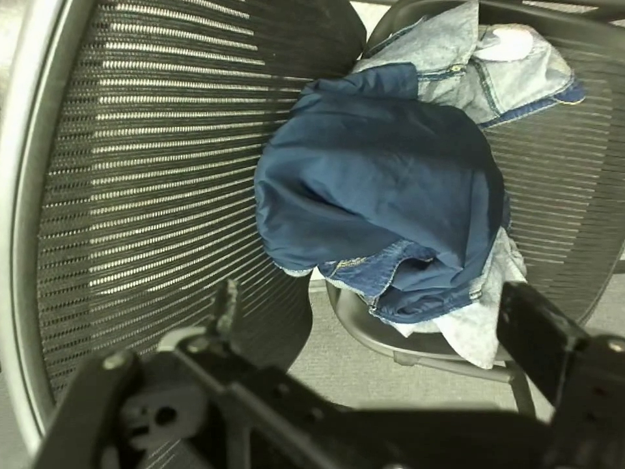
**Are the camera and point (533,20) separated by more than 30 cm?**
Yes.

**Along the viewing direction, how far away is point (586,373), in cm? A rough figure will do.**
~10 cm.

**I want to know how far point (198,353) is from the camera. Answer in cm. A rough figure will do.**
~11 cm.

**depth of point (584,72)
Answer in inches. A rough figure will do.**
~26 in.

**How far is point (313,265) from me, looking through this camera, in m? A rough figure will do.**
~0.48 m.

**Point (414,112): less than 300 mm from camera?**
No.

